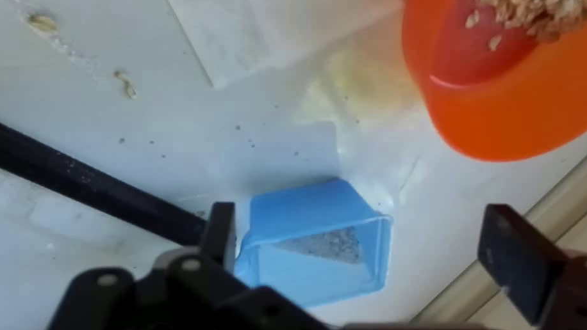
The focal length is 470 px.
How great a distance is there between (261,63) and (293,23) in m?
0.023

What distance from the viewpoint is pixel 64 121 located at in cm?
21.0

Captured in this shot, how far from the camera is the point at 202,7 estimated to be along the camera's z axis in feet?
0.647

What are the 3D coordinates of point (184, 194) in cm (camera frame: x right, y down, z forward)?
(-5.9, 1.6, 25.3)

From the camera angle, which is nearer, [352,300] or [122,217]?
[122,217]

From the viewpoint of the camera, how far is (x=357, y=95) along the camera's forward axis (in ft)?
0.799

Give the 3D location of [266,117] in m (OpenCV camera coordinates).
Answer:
(-0.014, -0.024, 0.237)

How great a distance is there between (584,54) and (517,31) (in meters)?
0.034

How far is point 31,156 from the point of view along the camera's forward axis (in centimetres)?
21.1

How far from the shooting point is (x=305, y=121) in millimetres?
245

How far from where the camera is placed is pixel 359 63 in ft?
0.764

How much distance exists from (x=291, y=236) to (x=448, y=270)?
180mm

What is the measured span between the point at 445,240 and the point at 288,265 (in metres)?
0.121

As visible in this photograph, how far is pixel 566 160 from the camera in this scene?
1.067 feet

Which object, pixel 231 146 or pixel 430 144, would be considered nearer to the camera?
pixel 231 146

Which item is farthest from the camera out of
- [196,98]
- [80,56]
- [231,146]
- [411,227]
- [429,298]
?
[429,298]

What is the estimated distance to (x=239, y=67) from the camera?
21.7cm

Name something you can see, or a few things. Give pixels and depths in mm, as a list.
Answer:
- orange bowl (527,116): 246 mm
- blue scoop (304,212): 246 mm
